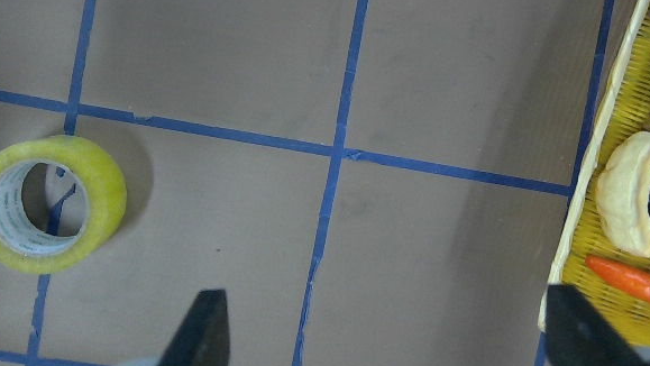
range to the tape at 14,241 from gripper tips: 406 millimeters.
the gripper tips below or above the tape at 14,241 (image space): Below.
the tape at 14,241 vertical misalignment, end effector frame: Down 81 millimeters.
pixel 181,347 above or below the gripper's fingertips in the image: Below.
